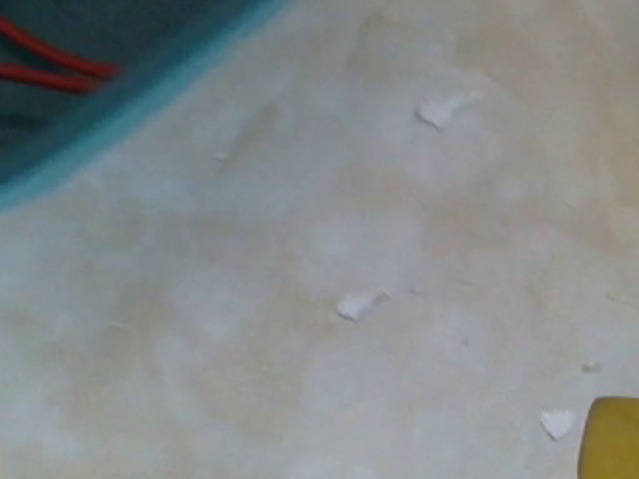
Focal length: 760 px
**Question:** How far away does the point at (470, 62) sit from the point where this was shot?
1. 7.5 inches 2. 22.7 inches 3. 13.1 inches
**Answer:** 1.

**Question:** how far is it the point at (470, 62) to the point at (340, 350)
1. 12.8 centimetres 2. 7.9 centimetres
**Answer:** 2.

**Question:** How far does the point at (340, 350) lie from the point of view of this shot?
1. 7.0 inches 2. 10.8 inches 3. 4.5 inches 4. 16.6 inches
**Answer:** 1.

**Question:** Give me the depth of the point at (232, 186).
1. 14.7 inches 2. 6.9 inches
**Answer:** 2.

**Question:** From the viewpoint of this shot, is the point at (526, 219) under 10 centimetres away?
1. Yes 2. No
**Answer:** 2.

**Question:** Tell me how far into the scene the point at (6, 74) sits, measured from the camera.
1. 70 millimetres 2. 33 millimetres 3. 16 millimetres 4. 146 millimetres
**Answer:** 4.

